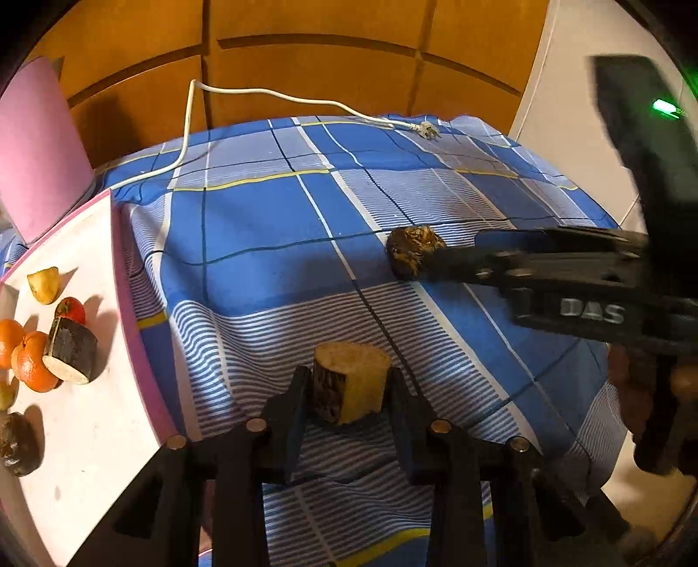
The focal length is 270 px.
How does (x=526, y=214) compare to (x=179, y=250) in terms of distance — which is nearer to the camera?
(x=179, y=250)

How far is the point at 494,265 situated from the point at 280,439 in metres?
0.106

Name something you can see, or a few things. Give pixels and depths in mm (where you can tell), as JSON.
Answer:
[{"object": "red fruit", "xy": [72, 310]}, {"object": "dark brown fruit", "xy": [18, 443]}, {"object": "blue checked cloth", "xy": [271, 227], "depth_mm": 196}, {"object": "round brown fruit", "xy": [412, 249], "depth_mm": 167}, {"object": "white cable", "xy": [260, 91]}, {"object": "white tray", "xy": [92, 436]}]

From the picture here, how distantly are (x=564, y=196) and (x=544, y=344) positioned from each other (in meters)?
0.458

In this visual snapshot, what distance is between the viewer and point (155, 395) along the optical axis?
9.6 cm

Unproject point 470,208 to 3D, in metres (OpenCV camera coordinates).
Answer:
(0.136, -0.105, 0.259)

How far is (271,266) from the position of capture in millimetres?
172

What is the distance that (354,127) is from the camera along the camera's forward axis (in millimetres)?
354

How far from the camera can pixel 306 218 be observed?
0.684ft

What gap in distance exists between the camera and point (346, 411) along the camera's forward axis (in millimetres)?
99

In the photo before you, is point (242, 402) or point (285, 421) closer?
point (285, 421)

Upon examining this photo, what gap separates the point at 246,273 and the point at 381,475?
5.52 inches

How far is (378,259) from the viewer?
19.0 cm

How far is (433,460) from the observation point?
0.064m

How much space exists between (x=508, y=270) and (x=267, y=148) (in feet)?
1.022

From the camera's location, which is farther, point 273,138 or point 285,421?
point 273,138

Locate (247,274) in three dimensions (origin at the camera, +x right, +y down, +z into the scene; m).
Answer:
(-0.064, -0.019, 0.164)

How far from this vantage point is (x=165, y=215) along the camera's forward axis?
0.621ft
